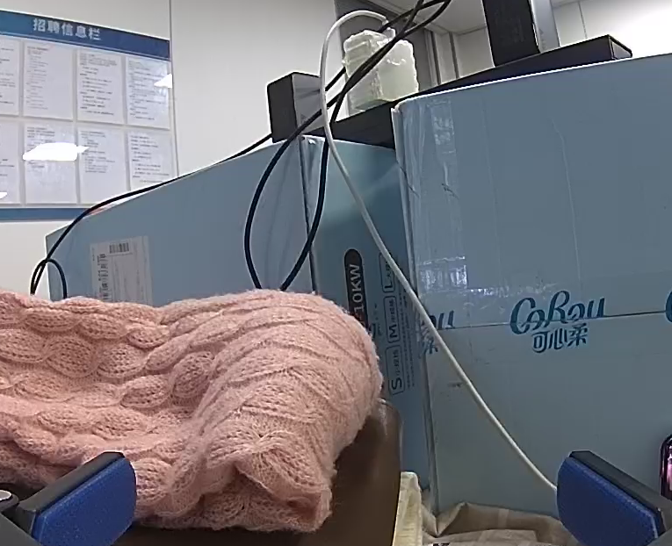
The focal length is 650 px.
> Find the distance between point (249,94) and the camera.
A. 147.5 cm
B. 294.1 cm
B
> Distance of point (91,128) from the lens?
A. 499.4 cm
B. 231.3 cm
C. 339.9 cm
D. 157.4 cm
B
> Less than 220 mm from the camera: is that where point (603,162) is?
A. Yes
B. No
B
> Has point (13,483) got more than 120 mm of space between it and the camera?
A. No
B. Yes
B
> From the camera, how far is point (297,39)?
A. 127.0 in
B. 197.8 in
A
